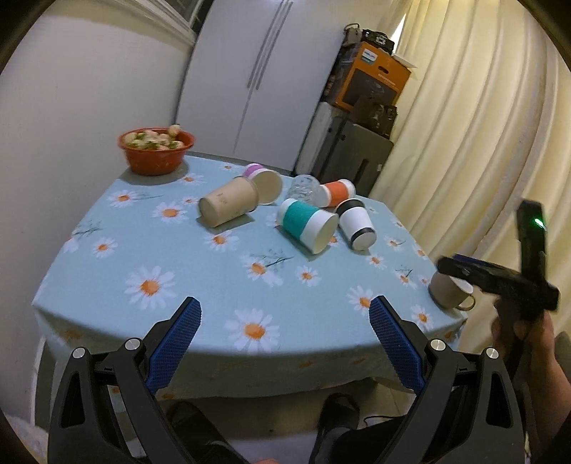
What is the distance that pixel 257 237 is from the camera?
0.364 m

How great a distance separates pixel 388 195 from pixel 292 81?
1067 millimetres

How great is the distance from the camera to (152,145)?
341mm

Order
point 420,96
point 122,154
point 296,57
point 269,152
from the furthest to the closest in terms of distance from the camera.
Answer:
point 269,152
point 296,57
point 420,96
point 122,154

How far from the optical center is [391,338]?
0.084 metres

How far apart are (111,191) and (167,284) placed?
0.835 feet

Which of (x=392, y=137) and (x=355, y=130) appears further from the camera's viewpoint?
(x=392, y=137)

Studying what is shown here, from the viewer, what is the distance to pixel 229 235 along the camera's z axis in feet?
1.134

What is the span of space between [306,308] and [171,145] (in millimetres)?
413

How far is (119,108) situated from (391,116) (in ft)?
4.928

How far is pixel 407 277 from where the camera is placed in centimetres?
42.1

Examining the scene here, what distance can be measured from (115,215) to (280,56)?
5.128 ft

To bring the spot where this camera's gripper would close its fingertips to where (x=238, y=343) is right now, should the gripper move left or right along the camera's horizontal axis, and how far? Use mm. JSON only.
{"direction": "left", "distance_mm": 51}

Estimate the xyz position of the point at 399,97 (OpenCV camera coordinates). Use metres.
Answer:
(0.813, -1.014, 1.189)

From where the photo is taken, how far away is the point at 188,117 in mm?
1344

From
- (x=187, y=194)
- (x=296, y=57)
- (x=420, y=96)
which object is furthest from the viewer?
(x=296, y=57)

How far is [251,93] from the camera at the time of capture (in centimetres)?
133.2

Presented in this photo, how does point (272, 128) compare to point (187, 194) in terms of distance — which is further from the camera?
point (272, 128)

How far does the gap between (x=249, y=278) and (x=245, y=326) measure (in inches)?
2.97

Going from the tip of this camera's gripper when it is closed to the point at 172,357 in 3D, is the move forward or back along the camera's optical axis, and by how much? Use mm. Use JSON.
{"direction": "back", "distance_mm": 55}

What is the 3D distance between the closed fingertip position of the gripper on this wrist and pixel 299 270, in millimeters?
207

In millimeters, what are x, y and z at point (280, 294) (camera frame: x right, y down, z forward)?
(-8, 73, 286)

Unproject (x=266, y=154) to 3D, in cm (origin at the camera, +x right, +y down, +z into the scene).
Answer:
(-15.9, -67.8, 166.9)

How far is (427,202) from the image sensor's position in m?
1.009

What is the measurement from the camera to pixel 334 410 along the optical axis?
47.5cm

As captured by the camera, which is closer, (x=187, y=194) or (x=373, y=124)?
(x=187, y=194)

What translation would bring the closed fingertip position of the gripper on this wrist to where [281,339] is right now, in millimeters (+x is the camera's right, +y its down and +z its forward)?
(-6, 80, 102)
